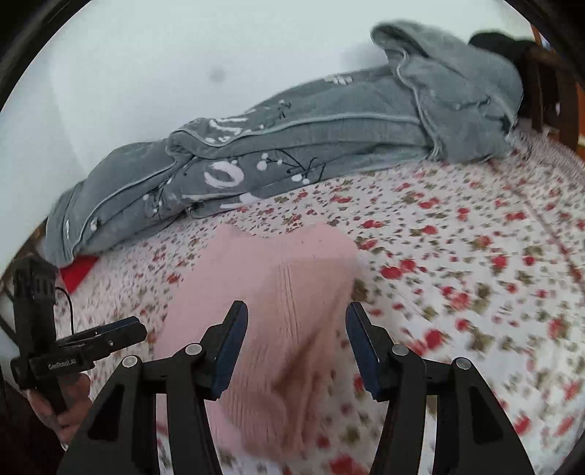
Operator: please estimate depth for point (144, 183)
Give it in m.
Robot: 0.506 m
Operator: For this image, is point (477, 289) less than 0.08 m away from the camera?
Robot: No
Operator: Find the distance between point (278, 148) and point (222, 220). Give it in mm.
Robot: 201 mm
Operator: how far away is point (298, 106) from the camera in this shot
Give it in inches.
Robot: 17.5 in
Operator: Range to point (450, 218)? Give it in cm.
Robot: 25.6 cm
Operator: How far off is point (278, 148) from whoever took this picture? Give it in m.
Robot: 0.436 m
